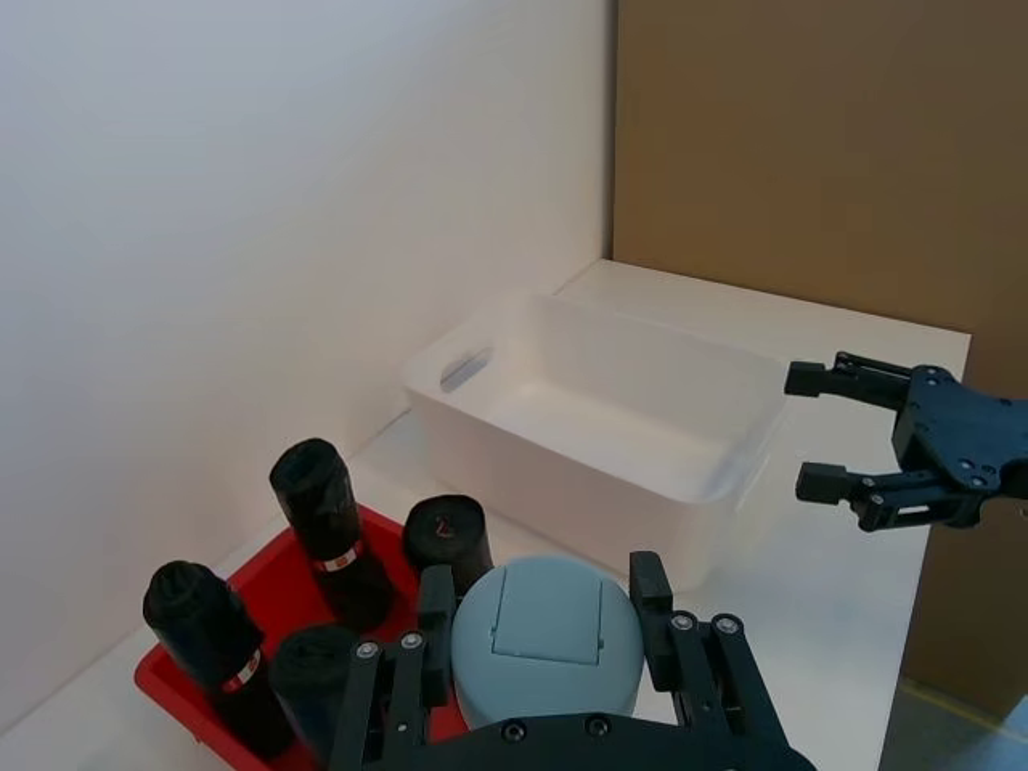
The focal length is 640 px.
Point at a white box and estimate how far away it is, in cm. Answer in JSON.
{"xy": [607, 429], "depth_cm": 64.2}
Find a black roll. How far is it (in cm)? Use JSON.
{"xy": [201, 622], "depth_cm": 32.3}
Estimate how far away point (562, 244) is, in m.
0.888
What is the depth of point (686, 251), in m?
0.907
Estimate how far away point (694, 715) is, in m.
0.144
